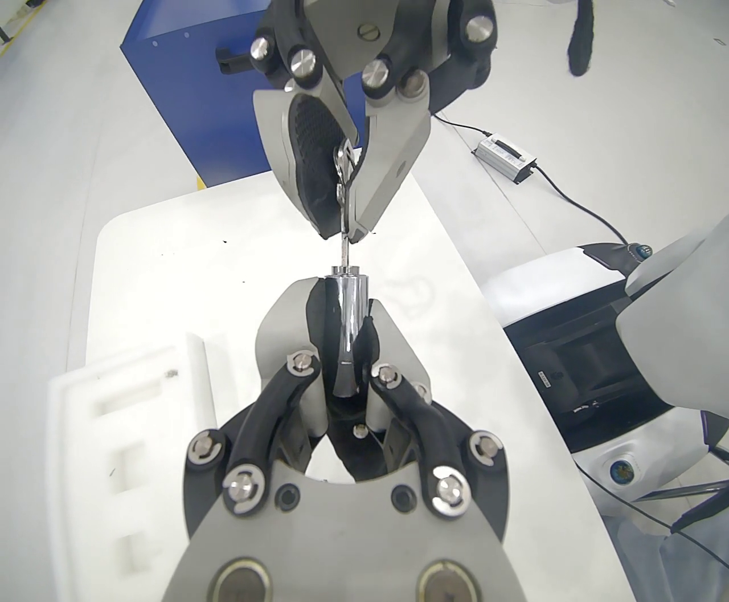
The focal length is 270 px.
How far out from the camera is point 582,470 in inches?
19.85

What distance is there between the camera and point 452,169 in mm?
1349

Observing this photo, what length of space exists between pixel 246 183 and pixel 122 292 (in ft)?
0.95

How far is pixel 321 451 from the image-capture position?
33.0 centimetres

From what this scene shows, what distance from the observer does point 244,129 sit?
509 mm

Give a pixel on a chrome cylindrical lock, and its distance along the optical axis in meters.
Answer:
(350, 324), 0.110 meters

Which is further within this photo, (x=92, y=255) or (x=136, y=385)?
(x=92, y=255)

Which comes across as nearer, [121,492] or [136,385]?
[121,492]

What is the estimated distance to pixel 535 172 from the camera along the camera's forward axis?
1.32 meters

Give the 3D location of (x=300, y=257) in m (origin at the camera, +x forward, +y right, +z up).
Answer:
(0.446, -0.079, 0.077)

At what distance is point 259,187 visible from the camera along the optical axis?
1.683ft

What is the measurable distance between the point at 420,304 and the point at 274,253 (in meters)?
0.25

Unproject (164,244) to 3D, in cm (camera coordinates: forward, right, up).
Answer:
(47.0, -32.6, 10.8)

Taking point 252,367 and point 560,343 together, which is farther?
point 560,343

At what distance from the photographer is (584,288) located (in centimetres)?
66.7

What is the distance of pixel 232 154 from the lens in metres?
0.55

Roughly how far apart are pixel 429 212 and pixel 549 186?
1233 mm

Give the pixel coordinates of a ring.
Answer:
(345, 156)

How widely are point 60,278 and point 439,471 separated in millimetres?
1779
